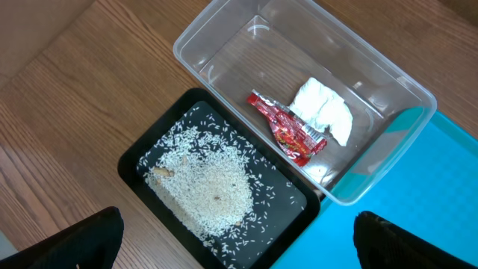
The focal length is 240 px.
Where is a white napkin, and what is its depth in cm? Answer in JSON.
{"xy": [317, 105], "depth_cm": 37.2}
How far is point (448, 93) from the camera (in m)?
0.40
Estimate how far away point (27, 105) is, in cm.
44.5
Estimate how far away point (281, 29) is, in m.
0.43
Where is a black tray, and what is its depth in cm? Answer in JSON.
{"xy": [291, 226], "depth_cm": 37.9}
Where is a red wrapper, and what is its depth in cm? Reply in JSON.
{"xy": [301, 141], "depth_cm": 36.3}
